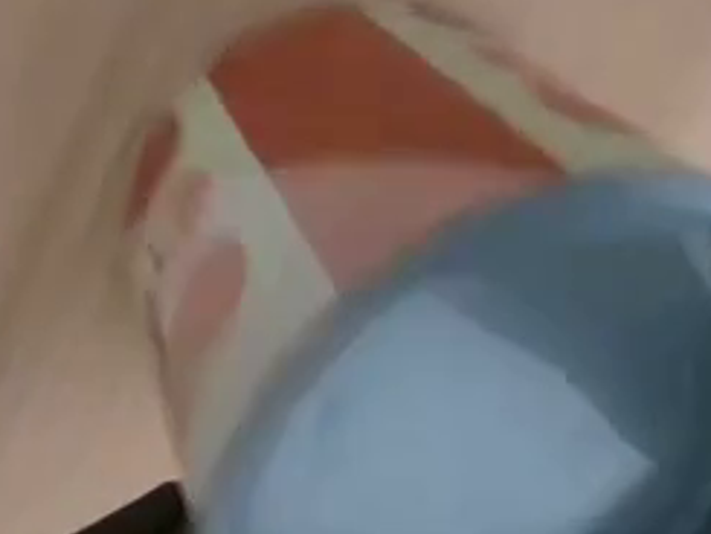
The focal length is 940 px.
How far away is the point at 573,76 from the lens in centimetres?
13.6

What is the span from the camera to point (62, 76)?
15.7 centimetres

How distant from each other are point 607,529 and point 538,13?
6.9 cm

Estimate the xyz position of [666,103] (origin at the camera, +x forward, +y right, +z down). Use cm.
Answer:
(14.3, 4.7, -2.5)

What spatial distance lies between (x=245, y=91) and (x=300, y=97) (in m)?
0.01

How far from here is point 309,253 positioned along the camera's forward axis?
0.293 ft

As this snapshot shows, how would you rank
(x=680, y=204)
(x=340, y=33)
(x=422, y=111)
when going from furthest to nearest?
(x=340, y=33)
(x=422, y=111)
(x=680, y=204)

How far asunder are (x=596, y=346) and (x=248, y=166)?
0.145ft

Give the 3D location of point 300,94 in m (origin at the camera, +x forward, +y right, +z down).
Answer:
(0.116, -0.006, -0.020)

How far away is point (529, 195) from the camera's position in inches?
3.15

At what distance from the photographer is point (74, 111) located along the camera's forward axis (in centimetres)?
16.0

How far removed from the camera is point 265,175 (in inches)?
4.18

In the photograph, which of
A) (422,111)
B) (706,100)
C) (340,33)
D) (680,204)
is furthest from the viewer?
(706,100)

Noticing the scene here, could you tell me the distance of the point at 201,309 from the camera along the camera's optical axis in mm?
99

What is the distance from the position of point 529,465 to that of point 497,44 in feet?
0.18

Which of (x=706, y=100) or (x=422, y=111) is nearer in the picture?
(x=422, y=111)

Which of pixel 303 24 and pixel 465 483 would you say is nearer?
pixel 465 483

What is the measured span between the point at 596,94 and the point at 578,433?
0.186 ft

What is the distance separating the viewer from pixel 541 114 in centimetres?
9.4

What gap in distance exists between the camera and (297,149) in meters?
0.11

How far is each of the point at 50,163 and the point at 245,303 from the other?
83 millimetres

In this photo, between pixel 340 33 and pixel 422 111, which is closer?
pixel 422 111

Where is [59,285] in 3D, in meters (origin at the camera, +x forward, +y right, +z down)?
(0.173, -0.053, 0.004)
